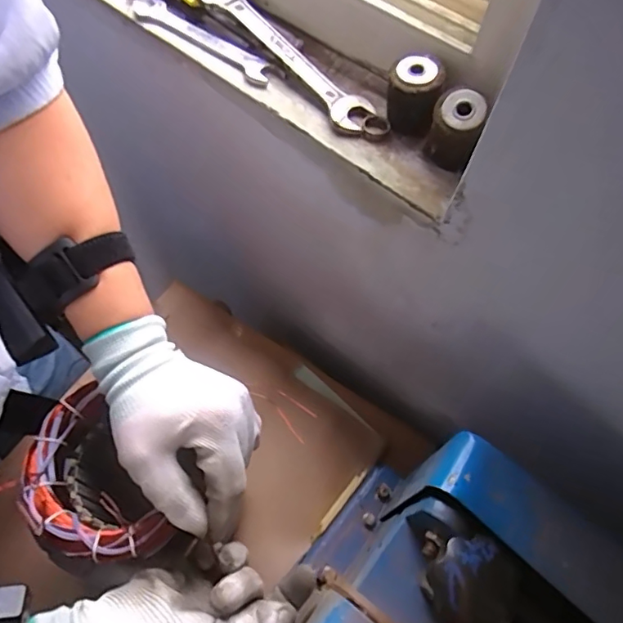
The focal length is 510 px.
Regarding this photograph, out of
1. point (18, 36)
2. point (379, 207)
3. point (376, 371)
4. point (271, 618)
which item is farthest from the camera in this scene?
point (376, 371)

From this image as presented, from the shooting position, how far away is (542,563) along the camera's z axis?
29.8 cm

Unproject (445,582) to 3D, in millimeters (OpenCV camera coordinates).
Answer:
(71, 143, 268)

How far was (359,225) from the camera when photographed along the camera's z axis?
16.27 inches

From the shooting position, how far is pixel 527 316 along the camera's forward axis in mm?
362

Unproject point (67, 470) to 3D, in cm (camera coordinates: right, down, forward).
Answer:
(-18.7, 12.2, 38.8)

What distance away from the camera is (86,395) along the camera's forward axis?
0.378 metres

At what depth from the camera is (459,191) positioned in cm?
31.5

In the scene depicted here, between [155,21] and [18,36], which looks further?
[155,21]

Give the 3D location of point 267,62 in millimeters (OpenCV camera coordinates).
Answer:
(-36, -202, 412)

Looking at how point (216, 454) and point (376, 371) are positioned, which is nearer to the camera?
point (216, 454)

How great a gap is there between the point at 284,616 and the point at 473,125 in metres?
0.337

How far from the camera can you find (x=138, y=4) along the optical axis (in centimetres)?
44.6

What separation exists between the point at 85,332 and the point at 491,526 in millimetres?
281

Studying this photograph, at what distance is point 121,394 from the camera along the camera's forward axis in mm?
325

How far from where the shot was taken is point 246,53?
417 millimetres

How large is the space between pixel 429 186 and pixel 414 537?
24.2cm

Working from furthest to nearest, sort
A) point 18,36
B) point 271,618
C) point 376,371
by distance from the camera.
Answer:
point 376,371 > point 271,618 > point 18,36

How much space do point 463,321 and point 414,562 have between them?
0.179 metres

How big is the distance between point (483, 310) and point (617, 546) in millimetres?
172

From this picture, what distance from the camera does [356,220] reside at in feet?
1.353

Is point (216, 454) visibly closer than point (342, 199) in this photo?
Yes

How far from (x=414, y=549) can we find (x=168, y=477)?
169 mm
